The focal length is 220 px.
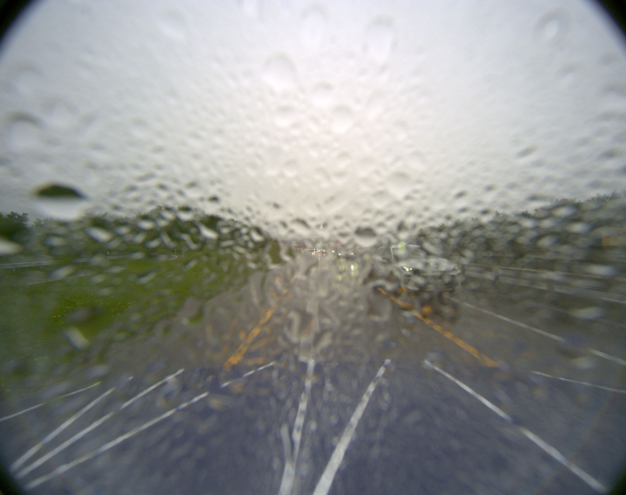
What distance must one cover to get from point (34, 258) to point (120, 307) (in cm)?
2304

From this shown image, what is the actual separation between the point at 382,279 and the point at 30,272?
2386 cm

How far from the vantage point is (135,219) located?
6532 centimetres

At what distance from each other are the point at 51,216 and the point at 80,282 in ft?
70.0

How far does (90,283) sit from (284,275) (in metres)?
9.27

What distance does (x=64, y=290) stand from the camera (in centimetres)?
885

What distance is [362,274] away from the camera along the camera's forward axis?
12318mm

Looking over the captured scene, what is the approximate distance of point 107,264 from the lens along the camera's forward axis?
24.0 metres

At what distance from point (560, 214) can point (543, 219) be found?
199 cm

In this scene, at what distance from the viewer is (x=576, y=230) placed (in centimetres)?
3102

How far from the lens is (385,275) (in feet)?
26.1

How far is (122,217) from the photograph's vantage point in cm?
6592

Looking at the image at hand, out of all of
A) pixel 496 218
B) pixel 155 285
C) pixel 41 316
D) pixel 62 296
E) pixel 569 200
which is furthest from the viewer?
pixel 496 218

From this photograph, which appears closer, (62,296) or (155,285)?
(62,296)

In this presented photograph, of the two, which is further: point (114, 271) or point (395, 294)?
point (114, 271)

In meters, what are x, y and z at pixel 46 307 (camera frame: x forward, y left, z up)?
(6.66, 8.12, -1.74)

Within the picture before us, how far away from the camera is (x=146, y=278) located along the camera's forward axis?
1237 cm

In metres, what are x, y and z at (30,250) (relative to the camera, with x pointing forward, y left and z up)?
(19.56, 25.25, -0.03)

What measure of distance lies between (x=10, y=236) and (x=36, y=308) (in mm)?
21143

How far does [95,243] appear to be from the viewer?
3010 centimetres

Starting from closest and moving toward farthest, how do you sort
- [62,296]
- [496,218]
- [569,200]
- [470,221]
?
[62,296] → [569,200] → [496,218] → [470,221]

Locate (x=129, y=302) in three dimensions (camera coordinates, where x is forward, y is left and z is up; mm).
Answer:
(7586, 6388, -1811)

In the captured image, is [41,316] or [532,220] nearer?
[41,316]
